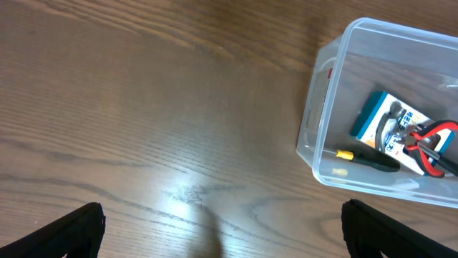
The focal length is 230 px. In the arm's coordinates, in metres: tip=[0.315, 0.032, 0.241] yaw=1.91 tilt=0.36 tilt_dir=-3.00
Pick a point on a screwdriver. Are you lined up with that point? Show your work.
Screwdriver: pixel (379, 161)
Going straight down, the gripper lands at: (217, 134)
Error right in the picture ≈ 0.251 m
Error up in the picture ≈ -0.041 m
Picture right, in the arm's axes = (cos(yaw), sin(yaw)) = (cos(1.91), sin(1.91)) = (-0.333, 0.943)
Picture up, in the arm's axes = (-sin(yaw), cos(yaw)) = (-0.943, -0.333)
Move = error right · picture right + error up · picture up = 0.251 · (-0.333, 0.943) + (-0.041) · (-0.943, -0.333) = (-0.045, 0.250) m
New position = tip + move = (0.315, 0.032) + (-0.045, 0.250) = (0.270, 0.282) m
Length of the move = √((-0.045)² + 0.250²) = 0.254 m
Lined up (within 0.02 m)? 0.254 ≥ 0.02, so no
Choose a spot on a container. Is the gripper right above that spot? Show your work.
Container: pixel (393, 58)
Going straight down, the gripper lands at: (217, 134)
Error right in the picture ≈ 0.260 m
Error up in the picture ≈ 0.115 m
Picture right, in the arm's axes = (cos(yaw), sin(yaw)) = (cos(1.91), sin(1.91)) = (-0.333, 0.943)
Picture up, in the arm's axes = (-sin(yaw), cos(yaw)) = (-0.943, -0.333)
Move = error right · picture right + error up · picture up = 0.260 · (-0.333, 0.943) + 0.115 · (-0.943, -0.333) = (-0.195, 0.207) m
New position = tip + move = (0.315, 0.032) + (-0.195, 0.207) = (0.120, 0.239) m
Length of the move = √((-0.195)² + 0.207²) = 0.284 m
Lined up (within 0.02 m)? 0.284 ≥ 0.02, so no
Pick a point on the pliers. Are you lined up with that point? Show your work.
Pliers: pixel (411, 140)
Going straight down, the gripper lands at: (217, 134)
Error right in the picture ≈ 0.272 m
Error up in the picture ≈ -0.003 m
Picture right, in the arm's axes = (cos(yaw), sin(yaw)) = (cos(1.91), sin(1.91)) = (-0.333, 0.943)
Picture up, in the arm's axes = (-sin(yaw), cos(yaw)) = (-0.943, -0.333)
Move = error right · picture right + error up · picture up = 0.272 · (-0.333, 0.943) + (-0.003) · (-0.943, -0.333) = (-0.088, 0.257) m
New position = tip + move = (0.315, 0.032) + (-0.088, 0.257) = (0.227, 0.289) m
Length of the move = √((-0.088)² + 0.257²) = 0.272 m
Lined up (within 0.02 m)? 0.272 ≥ 0.02, so no
